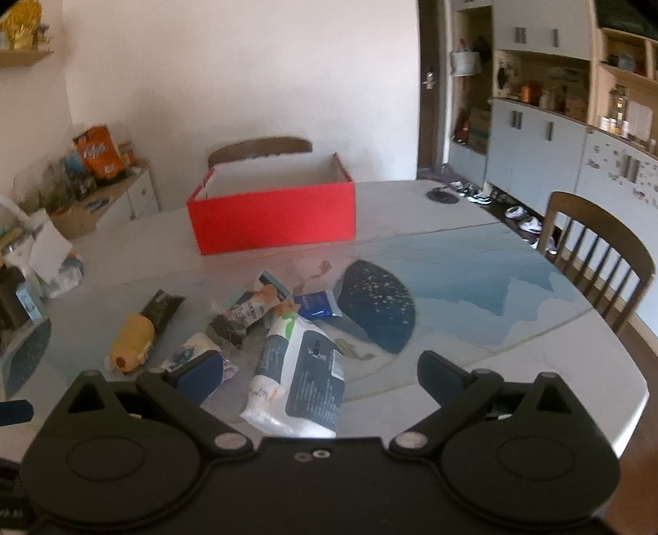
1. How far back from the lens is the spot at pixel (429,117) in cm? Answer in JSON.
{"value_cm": 268.0}
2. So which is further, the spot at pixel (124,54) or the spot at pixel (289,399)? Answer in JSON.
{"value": "spot at pixel (124,54)"}
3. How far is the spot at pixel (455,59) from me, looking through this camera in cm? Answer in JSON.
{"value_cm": 209.4}
